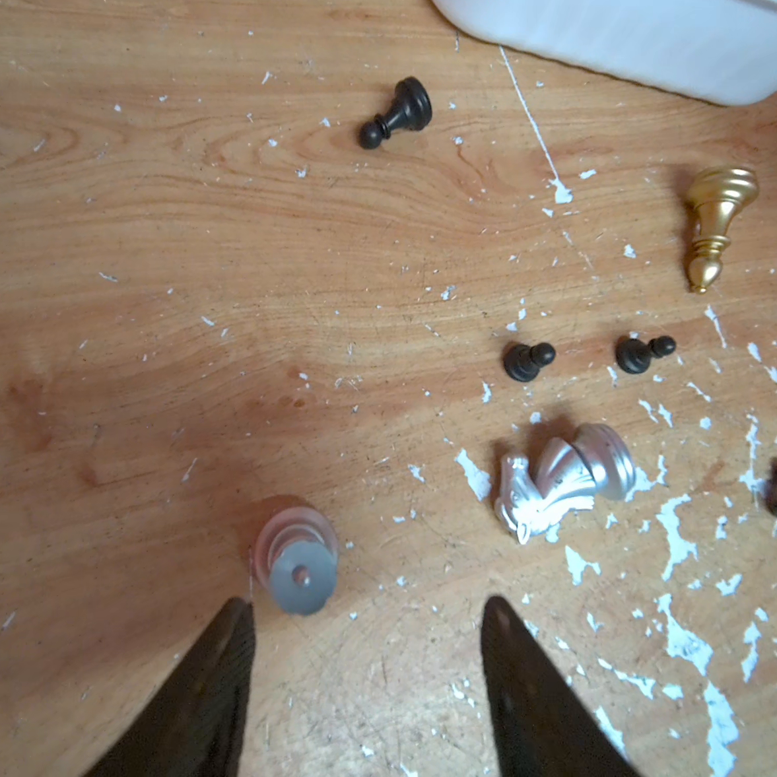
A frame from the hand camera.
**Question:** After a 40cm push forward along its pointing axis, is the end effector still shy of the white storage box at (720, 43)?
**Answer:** nope

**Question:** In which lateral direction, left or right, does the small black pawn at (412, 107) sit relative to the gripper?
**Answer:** right

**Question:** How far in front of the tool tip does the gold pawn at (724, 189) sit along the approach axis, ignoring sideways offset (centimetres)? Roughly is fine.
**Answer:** about 16cm

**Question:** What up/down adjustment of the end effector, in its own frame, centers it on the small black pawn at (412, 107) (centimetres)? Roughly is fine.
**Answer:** 10cm up

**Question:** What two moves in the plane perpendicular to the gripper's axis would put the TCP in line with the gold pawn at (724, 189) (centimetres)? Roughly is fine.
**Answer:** 17cm to the right, 6cm up

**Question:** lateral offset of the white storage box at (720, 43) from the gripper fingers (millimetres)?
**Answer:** 171mm to the right

